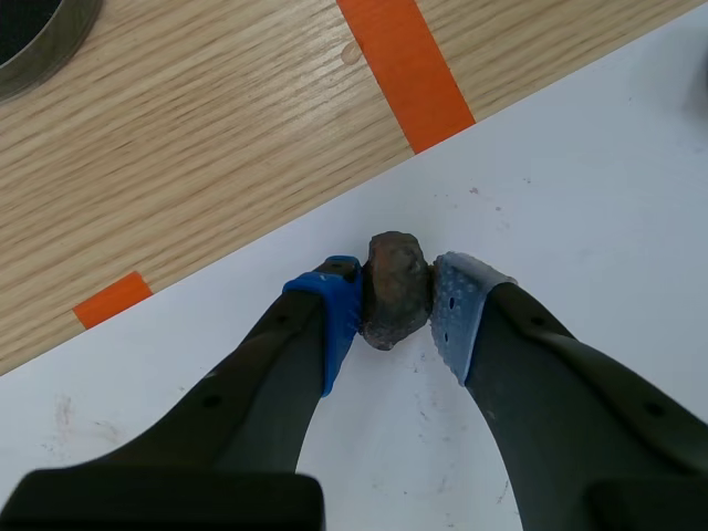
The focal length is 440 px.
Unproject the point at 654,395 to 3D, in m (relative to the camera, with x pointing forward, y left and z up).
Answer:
(0.070, -0.048, -0.020)

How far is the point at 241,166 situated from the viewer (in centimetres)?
11.7

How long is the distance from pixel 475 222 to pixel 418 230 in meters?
0.016

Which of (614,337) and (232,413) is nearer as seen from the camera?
(232,413)

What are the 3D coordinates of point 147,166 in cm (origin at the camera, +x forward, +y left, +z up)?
(11.4, 5.6, 2.8)

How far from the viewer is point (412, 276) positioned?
119mm

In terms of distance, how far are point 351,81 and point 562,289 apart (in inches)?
3.30

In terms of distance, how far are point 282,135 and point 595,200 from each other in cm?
9.1

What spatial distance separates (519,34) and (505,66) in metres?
0.010

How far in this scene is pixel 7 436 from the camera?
4.48 inches

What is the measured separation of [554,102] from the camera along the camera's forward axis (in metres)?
0.123

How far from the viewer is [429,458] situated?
0.124 m

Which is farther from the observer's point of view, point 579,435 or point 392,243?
point 392,243

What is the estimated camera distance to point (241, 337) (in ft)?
0.388

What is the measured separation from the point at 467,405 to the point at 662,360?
61 mm

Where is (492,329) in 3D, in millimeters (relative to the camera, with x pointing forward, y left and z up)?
(100, -31, -13)

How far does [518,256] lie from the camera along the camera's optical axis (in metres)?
0.124

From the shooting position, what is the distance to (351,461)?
12.2cm

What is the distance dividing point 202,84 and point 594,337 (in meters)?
0.131

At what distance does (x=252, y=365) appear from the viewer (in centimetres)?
8.1

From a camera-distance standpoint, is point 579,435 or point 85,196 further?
point 85,196
